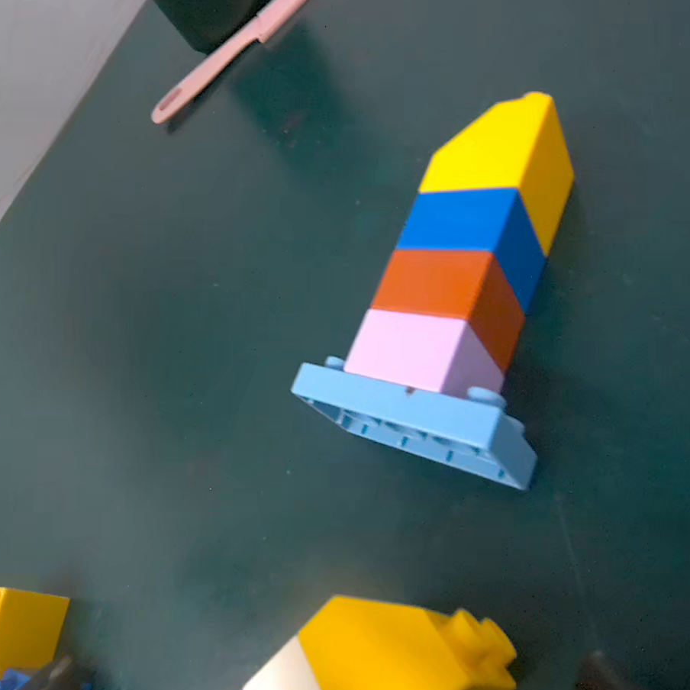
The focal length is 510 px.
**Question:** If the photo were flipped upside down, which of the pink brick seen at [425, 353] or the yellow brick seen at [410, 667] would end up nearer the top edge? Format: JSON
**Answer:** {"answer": "the yellow brick"}

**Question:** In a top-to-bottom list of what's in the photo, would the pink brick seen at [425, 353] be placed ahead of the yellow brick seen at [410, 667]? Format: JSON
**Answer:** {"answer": "yes"}

